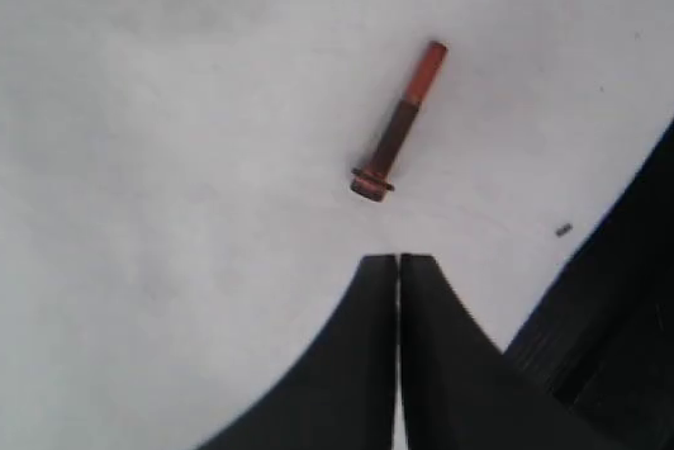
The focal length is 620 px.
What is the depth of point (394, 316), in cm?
9.9
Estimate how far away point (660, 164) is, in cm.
31.3
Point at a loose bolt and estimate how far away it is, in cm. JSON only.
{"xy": [398, 118], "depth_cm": 27.9}
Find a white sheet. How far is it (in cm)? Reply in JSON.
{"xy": [178, 112], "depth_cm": 27.3}
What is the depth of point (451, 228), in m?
0.303
